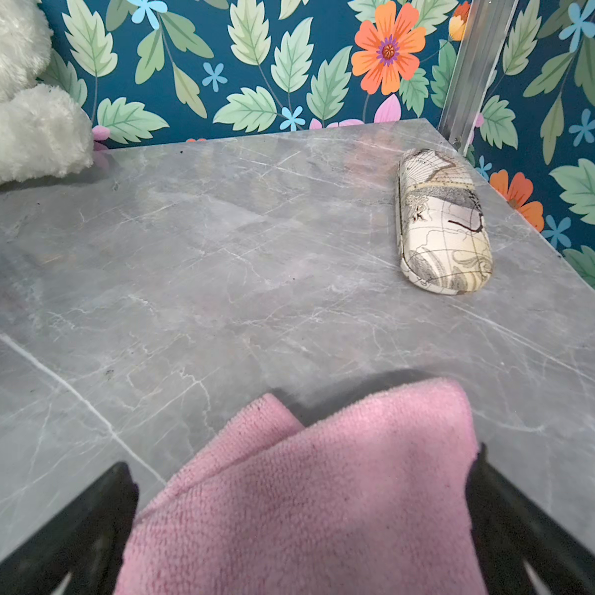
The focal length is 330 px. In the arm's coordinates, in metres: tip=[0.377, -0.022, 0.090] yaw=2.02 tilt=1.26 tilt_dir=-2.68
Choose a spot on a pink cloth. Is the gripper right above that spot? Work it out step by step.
Pink cloth: pixel (328, 506)
Going straight down, the gripper lands at: (293, 523)
Gap right in the picture ≈ 0.014 m
Gap up in the picture ≈ 0.006 m
Picture right, in the arm's axes = (cos(yaw), sin(yaw)) = (cos(2.02), sin(2.02)) = (-0.434, 0.901)
Picture up, in the arm's axes = (-sin(yaw), cos(yaw)) = (-0.901, -0.434)
Move = gap right × picture right + gap up × picture up = 0.014 × (-0.434, 0.901) + 0.006 × (-0.901, -0.434) = (-0.011, 0.010) m
New position = tip + move = (0.377, -0.022) + (-0.011, 0.010) = (0.366, -0.012) m
Length of the move = √((-0.011)² + 0.010²) = 0.015 m
Lined up (within 0.02 m)? 0.015 < 0.02, so yes
